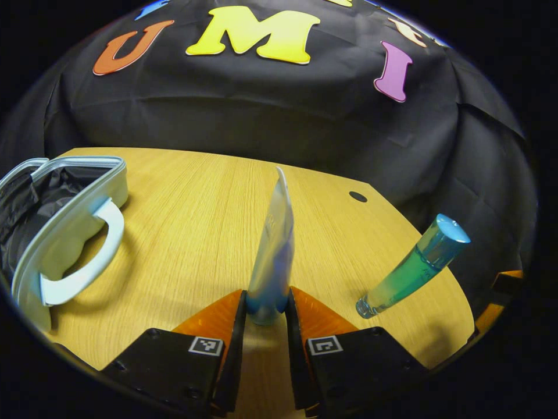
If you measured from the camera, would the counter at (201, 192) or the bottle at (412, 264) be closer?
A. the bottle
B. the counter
A
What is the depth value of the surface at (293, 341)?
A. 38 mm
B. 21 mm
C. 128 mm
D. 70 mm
D
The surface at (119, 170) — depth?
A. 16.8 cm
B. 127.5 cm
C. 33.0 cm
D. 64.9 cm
A
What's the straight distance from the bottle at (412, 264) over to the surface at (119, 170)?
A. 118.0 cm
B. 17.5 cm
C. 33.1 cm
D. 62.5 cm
C
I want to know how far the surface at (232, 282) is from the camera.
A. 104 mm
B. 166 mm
B
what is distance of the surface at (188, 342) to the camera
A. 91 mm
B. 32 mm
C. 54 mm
C
